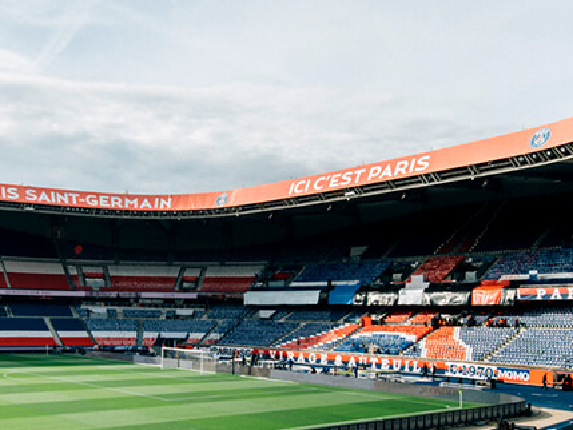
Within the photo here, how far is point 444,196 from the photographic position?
6380cm

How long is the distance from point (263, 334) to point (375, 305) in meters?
9.89

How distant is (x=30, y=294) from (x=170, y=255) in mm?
18012

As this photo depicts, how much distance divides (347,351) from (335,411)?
65.8 ft

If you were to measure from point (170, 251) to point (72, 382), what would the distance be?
39817mm

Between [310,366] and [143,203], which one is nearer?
[310,366]

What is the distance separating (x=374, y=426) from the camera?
84.0 ft

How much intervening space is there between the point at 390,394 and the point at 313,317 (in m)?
23.7

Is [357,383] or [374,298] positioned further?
[374,298]

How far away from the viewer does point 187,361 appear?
48.2m

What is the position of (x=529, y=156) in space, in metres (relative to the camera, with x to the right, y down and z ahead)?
(13.47, -2.96, 43.04)

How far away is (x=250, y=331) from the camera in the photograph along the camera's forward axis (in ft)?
200

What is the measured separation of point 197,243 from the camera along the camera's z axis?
7632 centimetres

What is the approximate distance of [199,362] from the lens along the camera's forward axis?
46832 millimetres

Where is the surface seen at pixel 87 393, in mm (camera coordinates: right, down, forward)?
(-10268, 9261, 32570)

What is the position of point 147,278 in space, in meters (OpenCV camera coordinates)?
(-15.49, 7.15, 72.30)

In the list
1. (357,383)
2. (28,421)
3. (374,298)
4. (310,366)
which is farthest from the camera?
(374,298)

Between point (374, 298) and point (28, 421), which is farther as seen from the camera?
point (374, 298)

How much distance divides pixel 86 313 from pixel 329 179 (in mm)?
28049

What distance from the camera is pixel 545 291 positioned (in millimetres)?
48467

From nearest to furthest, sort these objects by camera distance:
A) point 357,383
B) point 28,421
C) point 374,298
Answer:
1. point 28,421
2. point 357,383
3. point 374,298

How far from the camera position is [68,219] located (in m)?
71.1

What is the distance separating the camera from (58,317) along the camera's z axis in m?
62.0
